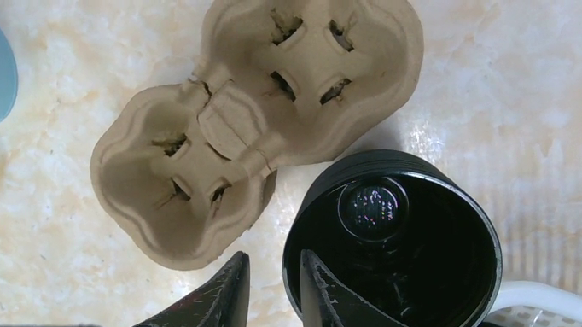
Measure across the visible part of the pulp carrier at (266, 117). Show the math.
Actual span ~ 8.8 cm
Edges: (201, 38), (304, 164)
Span in pixels = sqrt((304 - 201)**2 + (164 - 38)**2) = 163 px
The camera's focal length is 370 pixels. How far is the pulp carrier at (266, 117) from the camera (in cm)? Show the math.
Distance from the camera = focal length * actual span / span in pixels = 370 * 8.8 / 163 = 20.0 cm
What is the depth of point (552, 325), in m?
0.292
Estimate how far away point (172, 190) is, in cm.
27.3
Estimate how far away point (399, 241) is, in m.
0.242
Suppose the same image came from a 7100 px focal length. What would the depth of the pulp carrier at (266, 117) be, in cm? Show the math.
Distance from the camera = focal length * actual span / span in pixels = 7100 * 8.8 / 163 = 383.3 cm
